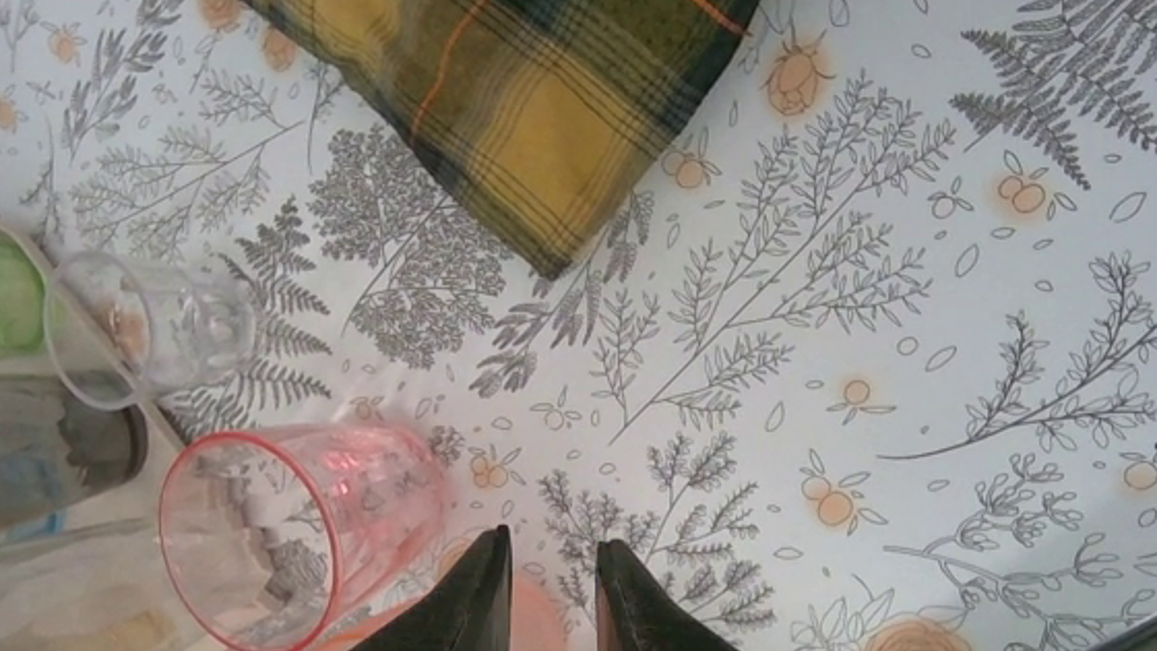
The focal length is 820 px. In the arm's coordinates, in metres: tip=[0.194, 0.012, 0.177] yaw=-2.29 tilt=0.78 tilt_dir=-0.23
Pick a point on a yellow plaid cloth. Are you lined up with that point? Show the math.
Yellow plaid cloth: pixel (538, 79)
Spot straight below the gripper: (749, 422)
Gap right in the picture ≈ -0.073 m
Gap up in the picture ≈ 0.120 m
Picture right, in the arm's axes = (cos(yaw), sin(yaw)) = (cos(-2.29), sin(-2.29)) = (-0.659, -0.752)
Picture up, in the arm's axes = (-sin(yaw), cos(yaw)) = (0.752, -0.659)
Move = gap right × picture right + gap up × picture up = -0.073 × (-0.659, -0.752) + 0.120 × (0.752, -0.659) = (0.138, -0.024) m
Goal = tip + move = (0.194, 0.012) + (0.138, -0.024) = (0.332, -0.012) m
Distance to move = √(0.138² + (-0.024)²) = 0.140 m
Lined up (within 0.02 m)? 0.140 ≥ 0.02, so no
